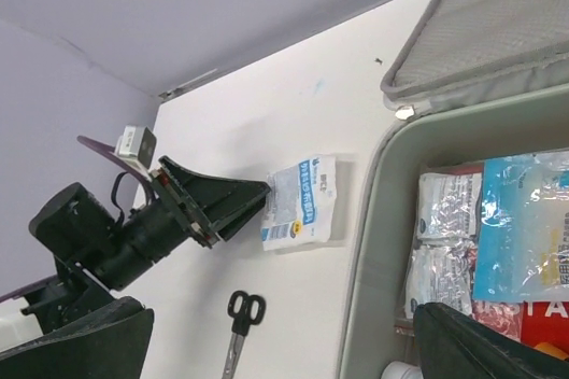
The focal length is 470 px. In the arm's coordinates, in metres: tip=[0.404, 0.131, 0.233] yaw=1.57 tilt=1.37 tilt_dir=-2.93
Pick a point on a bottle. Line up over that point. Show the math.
Bottle: pixel (401, 377)
Going straight down, the gripper lands at: (539, 376)
Error right in the picture ≈ -0.074 m
Error up in the picture ≈ 0.003 m
Picture right, in the arm's axes = (cos(yaw), sin(yaw)) = (cos(1.57), sin(1.57)) = (0.001, 1.000)
Picture up, in the arm's axes = (-sin(yaw), cos(yaw)) = (-1.000, 0.001)
Move = error right × picture right + error up × picture up = -0.074 × (0.001, 1.000) + 0.003 × (-1.000, 0.001) = (-0.003, -0.074) m
New position = tip + move = (0.404, 0.131) + (-0.003, -0.074) = (0.401, 0.057) m
Distance to move = √((-0.003)² + (-0.074)²) = 0.074 m
Lined up before moving (within 0.02 m)? 0.074 ≥ 0.02, so no
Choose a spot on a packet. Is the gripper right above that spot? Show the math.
Packet: pixel (297, 221)
Going straight down, the gripper lands at: (539, 376)
Error right in the picture ≈ -0.197 m
Error up in the picture ≈ 0.175 m
Picture right, in the arm's axes = (cos(yaw), sin(yaw)) = (cos(1.57), sin(1.57)) = (0.001, 1.000)
Picture up, in the arm's axes = (-sin(yaw), cos(yaw)) = (-1.000, 0.001)
Move = error right × picture right + error up × picture up = -0.197 × (0.001, 1.000) + 0.175 × (-1.000, 0.001) = (-0.175, -0.197) m
New position = tip + move = (0.404, 0.131) + (-0.175, -0.197) = (0.229, -0.066) m
Distance to move = √((-0.175)² + (-0.197)²) = 0.264 m
Lined up (within 0.02 m)? 0.264 ≥ 0.02, so no
